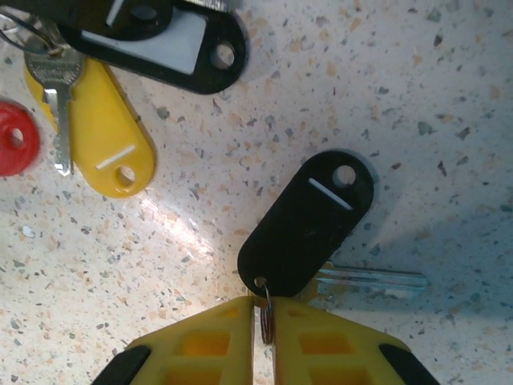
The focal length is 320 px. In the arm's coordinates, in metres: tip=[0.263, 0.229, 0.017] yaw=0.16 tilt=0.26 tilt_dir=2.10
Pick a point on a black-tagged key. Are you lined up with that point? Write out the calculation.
Black-tagged key: pixel (309, 220)
Where the gripper would land: (264, 300)
Error right in the picture ≈ 0.014 m
Error up in the picture ≈ 0.028 m
Picture right, in the arm's axes = (cos(yaw), sin(yaw)) = (cos(0.16), sin(0.16)) = (0.987, 0.159)
Picture up, in the arm's axes = (-sin(yaw), cos(yaw)) = (-0.159, 0.987)
Move = error right * picture right + error up * picture up = 0.014 * (0.987, 0.159) + 0.028 * (-0.159, 0.987) = (0.009, 0.030) m
Goal = tip + move = (0.263, 0.229) + (0.009, 0.030) = (0.272, 0.259) m
Distance to move = sqrt(0.009^2 + 0.030^2) = 0.031 m
Lined up (within 0.02 m)? 0.031 >= 0.02, so no
